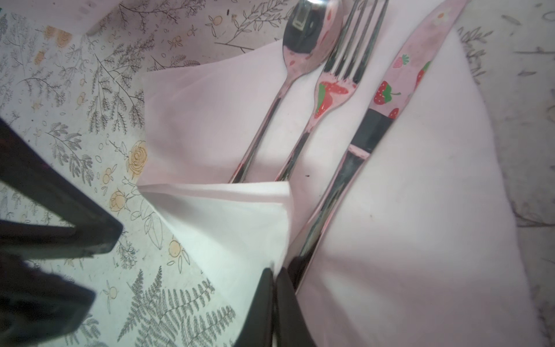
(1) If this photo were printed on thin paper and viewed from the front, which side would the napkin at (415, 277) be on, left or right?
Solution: right
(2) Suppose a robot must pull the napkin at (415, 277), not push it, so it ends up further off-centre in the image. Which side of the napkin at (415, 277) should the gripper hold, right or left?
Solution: right
